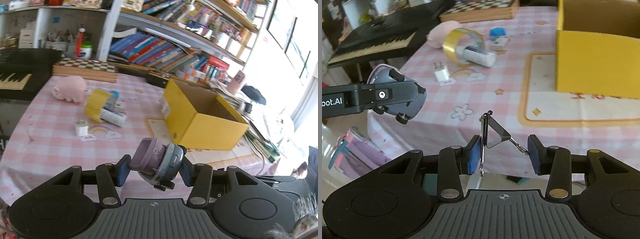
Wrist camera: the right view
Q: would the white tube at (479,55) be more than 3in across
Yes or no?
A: No.
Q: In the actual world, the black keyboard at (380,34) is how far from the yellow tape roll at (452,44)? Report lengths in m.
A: 0.648m.
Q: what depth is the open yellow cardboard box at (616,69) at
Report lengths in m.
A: 0.255m.
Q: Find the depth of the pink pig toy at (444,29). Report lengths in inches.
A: 18.4in.
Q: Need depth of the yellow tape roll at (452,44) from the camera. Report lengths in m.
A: 0.373m.
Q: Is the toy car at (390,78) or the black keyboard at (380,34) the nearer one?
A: The toy car.
